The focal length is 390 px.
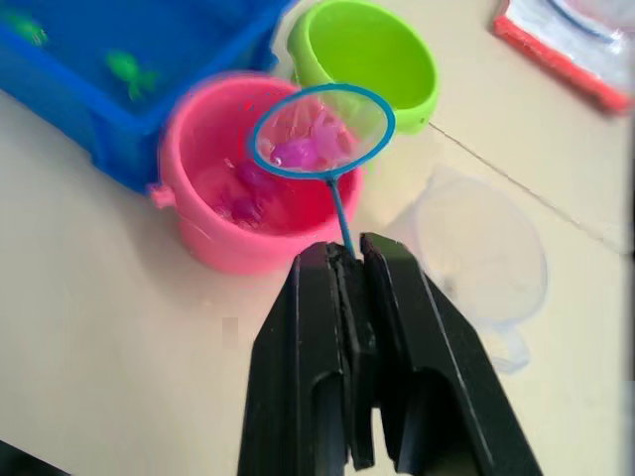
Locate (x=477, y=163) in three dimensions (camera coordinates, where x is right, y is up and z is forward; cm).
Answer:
(16.0, 7.1, 38.5)

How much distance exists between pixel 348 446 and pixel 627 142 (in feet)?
1.981

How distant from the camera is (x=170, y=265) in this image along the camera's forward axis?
240mm

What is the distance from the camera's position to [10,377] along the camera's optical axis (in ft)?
0.631

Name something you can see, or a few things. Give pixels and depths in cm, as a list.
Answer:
- pink fish (299, 151): 19.1 cm

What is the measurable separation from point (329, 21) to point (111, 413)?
0.289m

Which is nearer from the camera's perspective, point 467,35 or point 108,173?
point 108,173

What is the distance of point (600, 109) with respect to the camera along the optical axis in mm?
508

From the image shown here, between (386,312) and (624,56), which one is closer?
(386,312)

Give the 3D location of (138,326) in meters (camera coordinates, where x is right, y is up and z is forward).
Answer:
(-0.103, -0.053, 0.222)

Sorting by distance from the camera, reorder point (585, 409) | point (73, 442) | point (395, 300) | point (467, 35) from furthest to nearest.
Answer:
point (467, 35), point (585, 409), point (73, 442), point (395, 300)

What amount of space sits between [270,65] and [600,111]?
0.460 m

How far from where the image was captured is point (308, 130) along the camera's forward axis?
7.66 inches

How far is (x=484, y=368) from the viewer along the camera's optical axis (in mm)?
60

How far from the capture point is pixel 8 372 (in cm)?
19.3

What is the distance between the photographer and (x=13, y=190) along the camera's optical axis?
0.735 feet

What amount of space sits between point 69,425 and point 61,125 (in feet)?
0.587

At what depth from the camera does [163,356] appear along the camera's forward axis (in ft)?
0.725
